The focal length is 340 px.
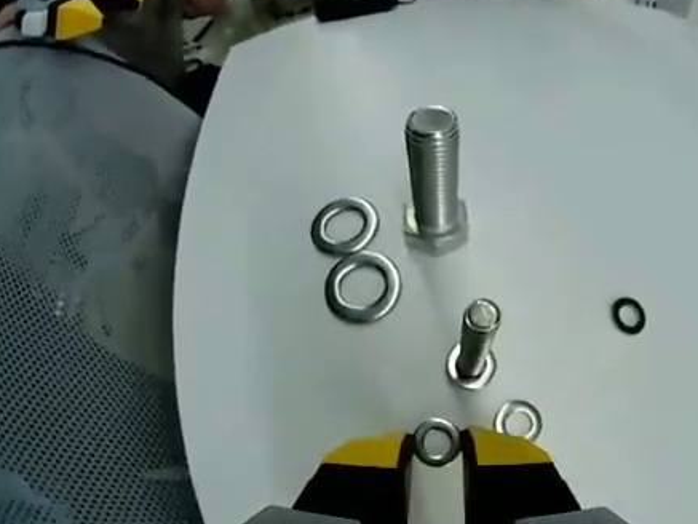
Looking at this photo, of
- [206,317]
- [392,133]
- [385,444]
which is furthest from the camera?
[392,133]

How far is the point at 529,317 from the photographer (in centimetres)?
13.1

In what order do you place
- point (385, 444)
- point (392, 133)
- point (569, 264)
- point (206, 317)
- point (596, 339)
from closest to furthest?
1. point (385, 444)
2. point (596, 339)
3. point (569, 264)
4. point (206, 317)
5. point (392, 133)

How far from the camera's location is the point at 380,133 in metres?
0.215

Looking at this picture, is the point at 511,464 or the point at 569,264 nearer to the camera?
the point at 511,464

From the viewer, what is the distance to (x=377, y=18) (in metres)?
0.354

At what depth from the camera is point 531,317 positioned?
131 millimetres

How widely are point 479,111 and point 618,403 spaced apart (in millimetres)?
202

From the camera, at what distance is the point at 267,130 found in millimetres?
254

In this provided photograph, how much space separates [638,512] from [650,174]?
20.1 cm

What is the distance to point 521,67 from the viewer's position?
9.18 inches

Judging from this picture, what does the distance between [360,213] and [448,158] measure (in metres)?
0.075

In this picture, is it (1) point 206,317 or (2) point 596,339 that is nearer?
(2) point 596,339

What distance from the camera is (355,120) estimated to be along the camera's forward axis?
0.756 ft

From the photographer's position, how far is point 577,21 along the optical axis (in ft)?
0.952

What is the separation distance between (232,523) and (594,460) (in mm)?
164

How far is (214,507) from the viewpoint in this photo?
12.2 centimetres

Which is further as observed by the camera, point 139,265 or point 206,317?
point 139,265

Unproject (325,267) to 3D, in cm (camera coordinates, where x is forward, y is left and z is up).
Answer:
(17.1, 1.2, -0.3)

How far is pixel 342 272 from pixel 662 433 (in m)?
0.172

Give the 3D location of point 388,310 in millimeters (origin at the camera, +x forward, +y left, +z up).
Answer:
(149, -18, -22)

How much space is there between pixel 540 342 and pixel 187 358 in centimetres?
17.7

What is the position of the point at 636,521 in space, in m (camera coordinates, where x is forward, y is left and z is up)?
(0.068, -0.112, -0.110)
